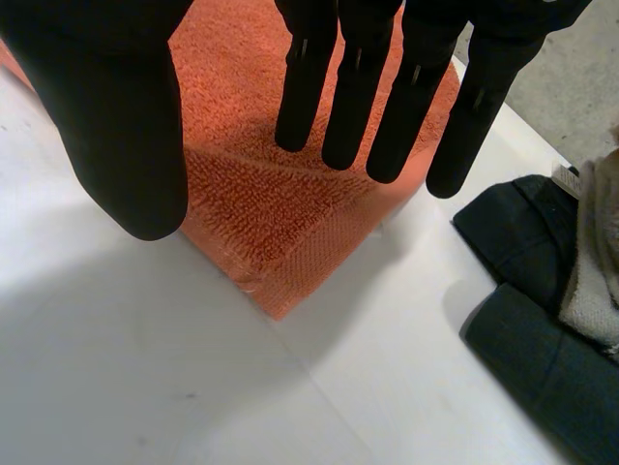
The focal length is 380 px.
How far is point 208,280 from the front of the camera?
120 mm

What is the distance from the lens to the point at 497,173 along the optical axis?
1.021ft

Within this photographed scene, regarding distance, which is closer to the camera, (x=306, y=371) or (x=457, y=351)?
(x=306, y=371)

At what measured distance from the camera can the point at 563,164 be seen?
0.481 meters

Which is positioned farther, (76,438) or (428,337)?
(428,337)

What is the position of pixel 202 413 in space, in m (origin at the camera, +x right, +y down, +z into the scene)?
(-0.027, 0.047, 0.098)

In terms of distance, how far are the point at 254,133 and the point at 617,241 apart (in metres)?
0.157

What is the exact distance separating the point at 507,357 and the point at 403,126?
103mm

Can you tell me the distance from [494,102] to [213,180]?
9.7 cm

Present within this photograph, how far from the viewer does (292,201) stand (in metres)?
0.147

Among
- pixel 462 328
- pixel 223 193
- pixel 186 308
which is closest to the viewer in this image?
pixel 186 308

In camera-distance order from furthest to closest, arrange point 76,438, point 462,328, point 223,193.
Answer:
point 462,328 > point 223,193 > point 76,438

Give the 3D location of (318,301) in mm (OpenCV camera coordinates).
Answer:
(5, 26, 137)

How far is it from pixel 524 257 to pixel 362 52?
0.422 feet

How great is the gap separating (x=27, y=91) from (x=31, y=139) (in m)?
0.024

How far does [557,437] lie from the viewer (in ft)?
0.501

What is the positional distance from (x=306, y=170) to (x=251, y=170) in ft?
0.080

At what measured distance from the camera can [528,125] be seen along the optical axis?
20.37 inches

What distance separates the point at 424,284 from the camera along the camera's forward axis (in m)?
0.173

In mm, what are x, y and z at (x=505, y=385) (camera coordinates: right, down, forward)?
(83, 65, 158)

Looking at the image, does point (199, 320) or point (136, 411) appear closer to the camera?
point (136, 411)

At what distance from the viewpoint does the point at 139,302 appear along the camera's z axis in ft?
0.347

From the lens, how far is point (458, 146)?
0.128 meters
